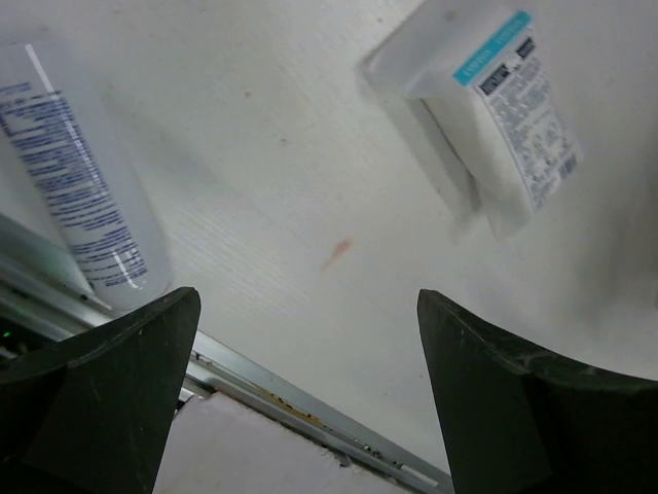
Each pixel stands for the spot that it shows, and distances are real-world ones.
The straight-line distance between pixel column 404, row 383 and pixel column 394, row 298 is 93 mm.
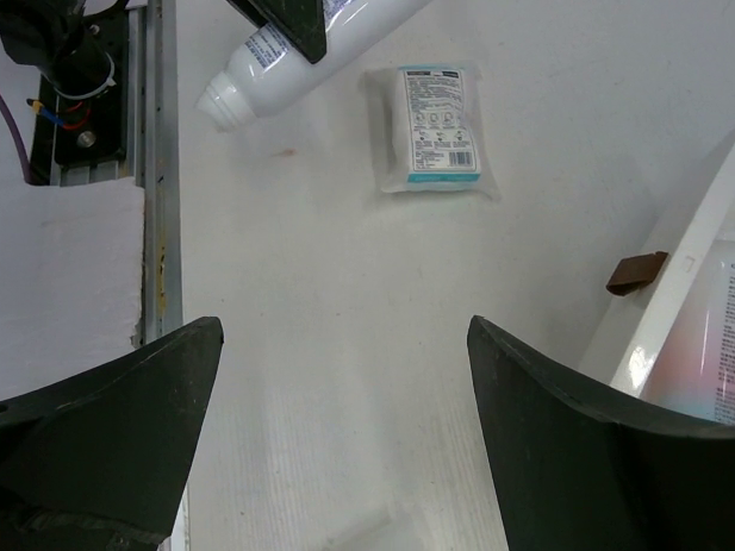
The straight-line distance between pixel column 469, row 461 and pixel column 438, row 225 is 196 mm.
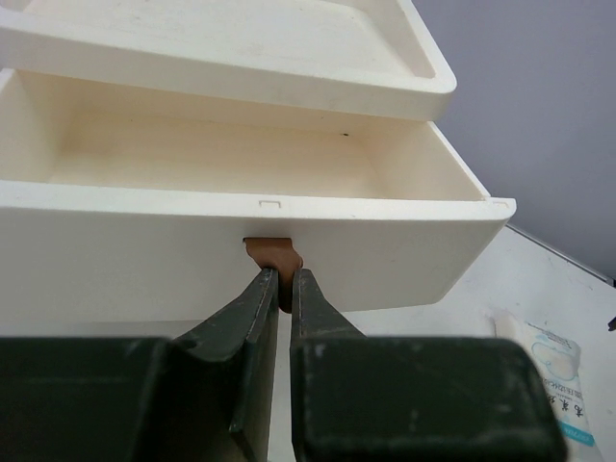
The straight-line distance between pixel column 244, row 259 and pixel column 598, row 381 is 463 mm.
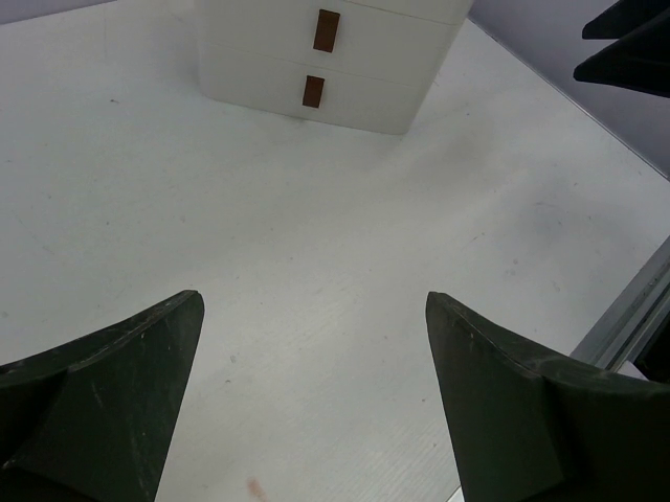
The straight-line distance between pixel column 136, row 67 and pixel column 220, row 396 is 406 mm.
